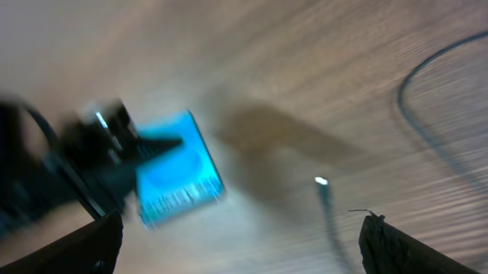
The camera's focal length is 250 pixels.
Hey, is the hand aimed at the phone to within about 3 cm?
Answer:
No.
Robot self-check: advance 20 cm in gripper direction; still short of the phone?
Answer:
No.
